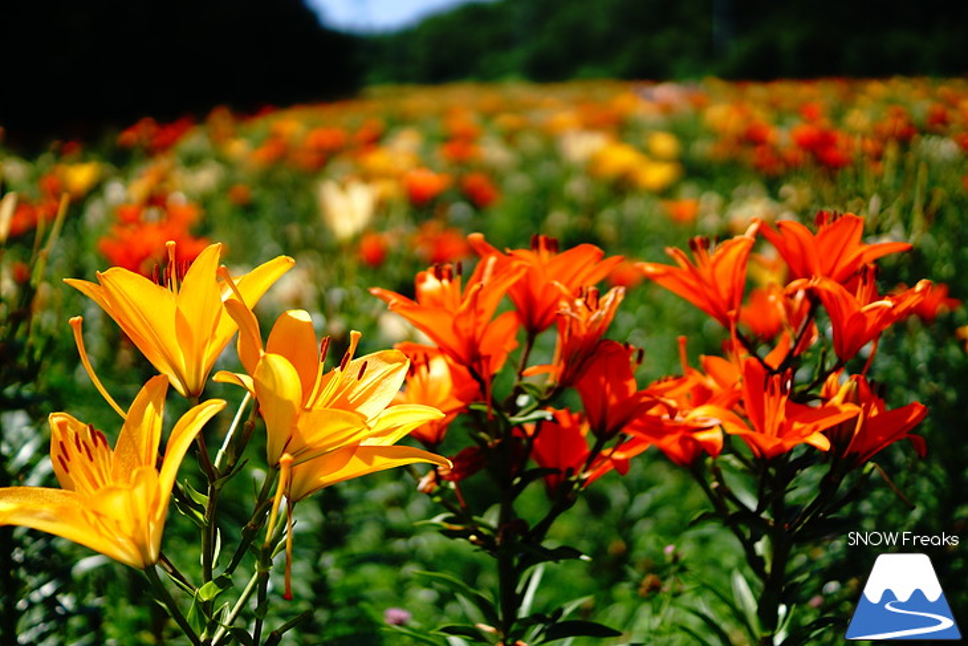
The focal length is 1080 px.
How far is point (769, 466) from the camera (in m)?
0.742
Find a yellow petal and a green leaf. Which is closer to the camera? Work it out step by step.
Yellow petal: pixel (354, 466), depth ≈ 63.5 cm
Green leaf: pixel (467, 594), depth ≈ 80.1 cm
Comparison: 63.5 < 80.1
Closer: yellow petal
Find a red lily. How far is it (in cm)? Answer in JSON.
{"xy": [463, 313], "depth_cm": 72.6}
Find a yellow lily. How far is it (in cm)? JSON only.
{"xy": [324, 410], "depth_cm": 61.2}
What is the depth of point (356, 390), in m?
0.671
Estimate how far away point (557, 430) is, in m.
0.782
